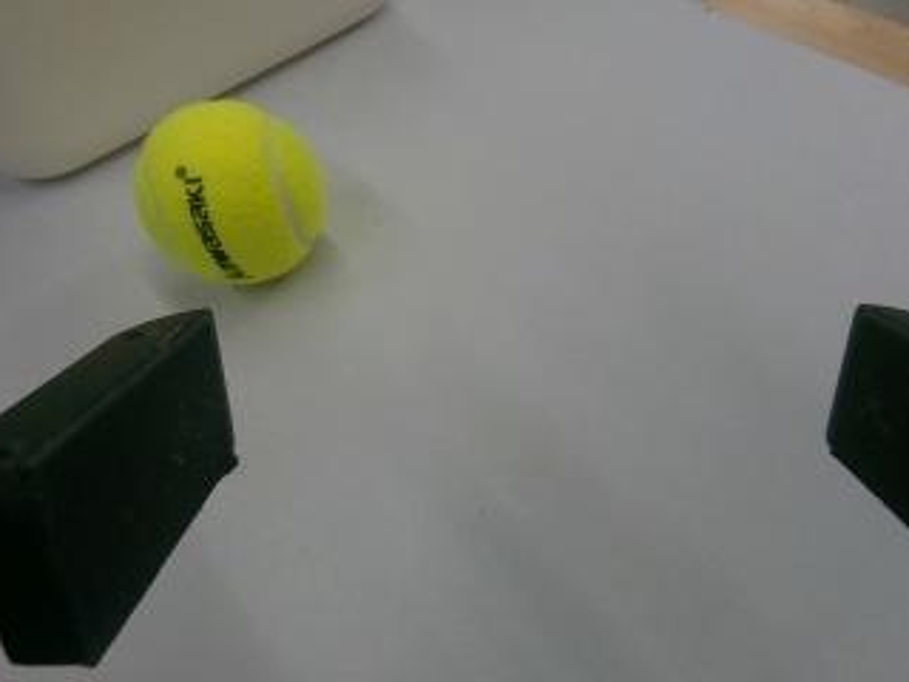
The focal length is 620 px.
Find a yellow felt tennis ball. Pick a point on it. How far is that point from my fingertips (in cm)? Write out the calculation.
Where the fingertips would meet: pixel (533, 376), depth ~ 11.2 cm
Yellow felt tennis ball: pixel (231, 188), depth ~ 20.4 cm
Ahead = object depth - fingertip depth = 20.4 - 11.2 = 9.2 cm
Right of the fingertips ~ -9.3 cm
Down from the fingertips ~ -5.7 cm
Distance = sqrt(ahead**2 + right**2 + down**2) = sqrt(9.2**2 + (-9.3)**2 + (-5.7)**2) = 14.3 cm
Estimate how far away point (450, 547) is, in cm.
18.5
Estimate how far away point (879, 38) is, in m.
0.369
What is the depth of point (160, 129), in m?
0.212
